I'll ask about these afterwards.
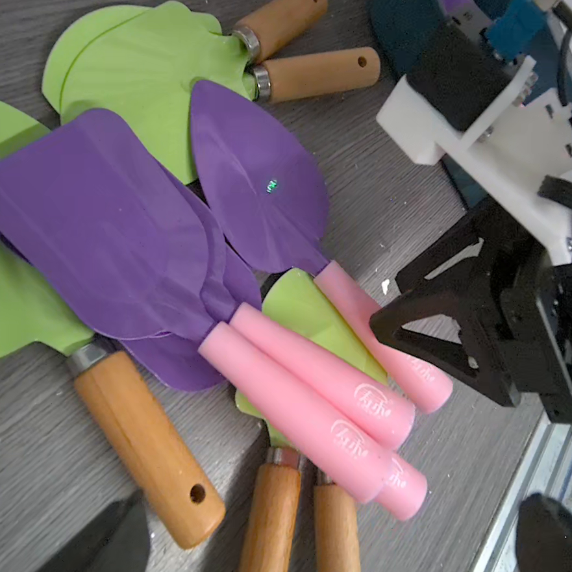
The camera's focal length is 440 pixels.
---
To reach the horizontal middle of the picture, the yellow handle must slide right.
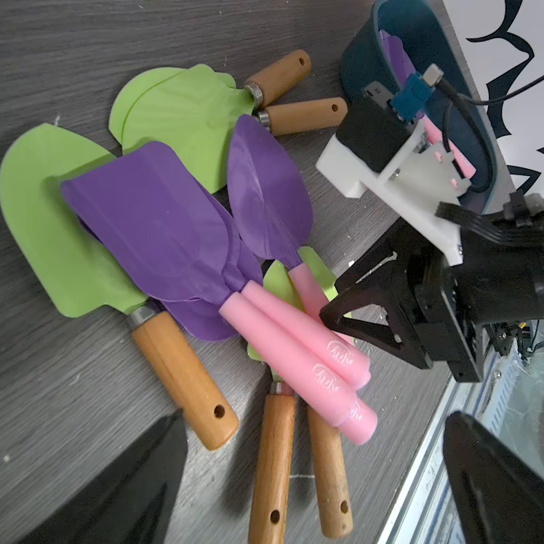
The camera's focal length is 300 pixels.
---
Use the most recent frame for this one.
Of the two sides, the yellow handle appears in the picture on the left.
